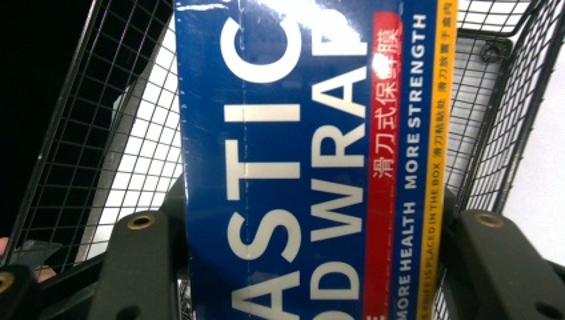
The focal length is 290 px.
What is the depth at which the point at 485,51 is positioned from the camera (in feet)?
0.715

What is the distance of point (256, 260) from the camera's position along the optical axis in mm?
68

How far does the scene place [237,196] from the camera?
66mm

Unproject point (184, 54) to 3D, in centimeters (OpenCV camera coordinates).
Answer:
(-2.0, -2.2, 6.0)

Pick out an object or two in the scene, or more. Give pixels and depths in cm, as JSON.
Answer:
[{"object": "box", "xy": [300, 154], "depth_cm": 6.3}]

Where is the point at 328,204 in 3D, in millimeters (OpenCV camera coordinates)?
(10, 10, 66)

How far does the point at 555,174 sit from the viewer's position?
0.194m

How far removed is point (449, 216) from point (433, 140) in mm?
24

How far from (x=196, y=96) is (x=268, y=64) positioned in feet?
0.055

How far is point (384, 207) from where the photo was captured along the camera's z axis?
2.59 inches

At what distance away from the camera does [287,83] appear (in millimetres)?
61

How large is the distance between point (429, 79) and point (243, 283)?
6.2 centimetres

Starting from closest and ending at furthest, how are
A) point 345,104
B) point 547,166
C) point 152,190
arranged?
point 345,104, point 547,166, point 152,190

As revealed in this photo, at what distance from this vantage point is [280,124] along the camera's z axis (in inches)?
2.46

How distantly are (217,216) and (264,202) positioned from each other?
0.037 ft

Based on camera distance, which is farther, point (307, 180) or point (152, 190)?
point (152, 190)

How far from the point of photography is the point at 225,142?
64 mm

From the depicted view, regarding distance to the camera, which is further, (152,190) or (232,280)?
(152,190)
